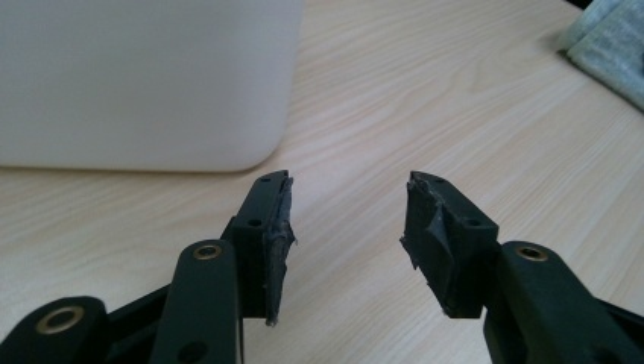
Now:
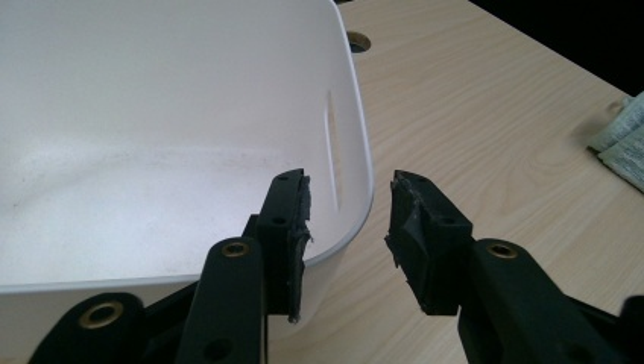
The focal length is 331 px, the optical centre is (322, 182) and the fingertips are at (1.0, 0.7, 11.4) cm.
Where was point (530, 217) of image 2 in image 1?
[501, 95]
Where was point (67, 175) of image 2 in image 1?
out of view
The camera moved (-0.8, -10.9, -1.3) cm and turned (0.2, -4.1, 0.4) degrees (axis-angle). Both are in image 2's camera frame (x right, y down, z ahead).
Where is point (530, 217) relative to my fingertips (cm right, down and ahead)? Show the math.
Match in image 1: (501, 95)
Lens distortion: small
With the camera's turn undone = (501, 95) rotated by (-0.2, 4.1, -0.4) degrees = (532, 91)
Shift in y = 91 − 217 = -126 px
Pixels from centre = 91 − 182 = -91 px
Depth = (focal length × move down − pixels from centre × move ahead) / shift = (331 × (-10.9) − (-91) × (-1.3)) / (-126) = (-3607.9 − 118.3) / (-126) = -3726.2 / (-126) = 29.6 cm
Right of the camera ≈ 18.9 cm
Down from the camera ≈ 3.2 cm
From the fingertips = (right, down, depth) − fingertips = (18.9, 3.2, 29.6) − (1.0, 0.7, 11.4) = (17.9, 2.5, 18.2) cm
If I closed now, would that point be between the fingertips? no
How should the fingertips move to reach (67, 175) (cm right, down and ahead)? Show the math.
Match in image 1: out of view, so can't triangulate
Estimated depth ≈ 26.1 cm
Right of the camera ≈ -20.3 cm
Down from the camera ≈ -0.6 cm
From the fingertips = (right, down, depth) − fingertips = (-20.3, -0.6, 26.1) − (1.0, 0.7, 11.4) = (-21.3, -1.3, 14.7) cm
If I closed now, would that point be between the fingertips? no
